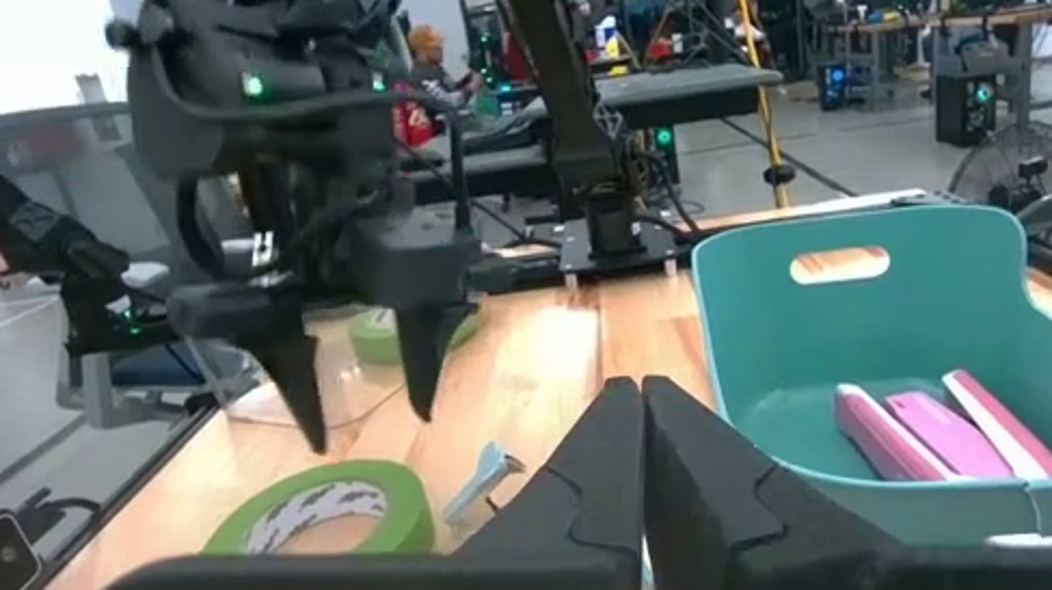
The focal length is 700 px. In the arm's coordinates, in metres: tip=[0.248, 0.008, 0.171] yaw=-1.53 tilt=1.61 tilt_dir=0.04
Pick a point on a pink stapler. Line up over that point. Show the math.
Pink stapler: at (942, 431)
Spot straight below the gripper: below the picture
Error right in the picture ~ 0.153 m
Error up in the picture ~ 0.214 m
Picture right, in the arm's axes = (cos(yaw), sin(yaw)) = (cos(-1.53), sin(-1.53)) = (0.041, -0.999)
Picture up, in the arm's axes = (-sin(yaw), cos(yaw)) = (0.999, 0.041)
Move = error right * picture right + error up * picture up = 0.153 * (0.041, -0.999) + 0.214 * (0.999, 0.041) = (0.220, -0.144) m
Target = tip + move = (0.248, 0.008) + (0.220, -0.144) = (0.468, -0.136) m
Length of the move = sqrt(0.220**2 + (-0.144)**2) = 0.263 m
Lined up before moving (within 0.02 m)? 0.263 >= 0.02, so no
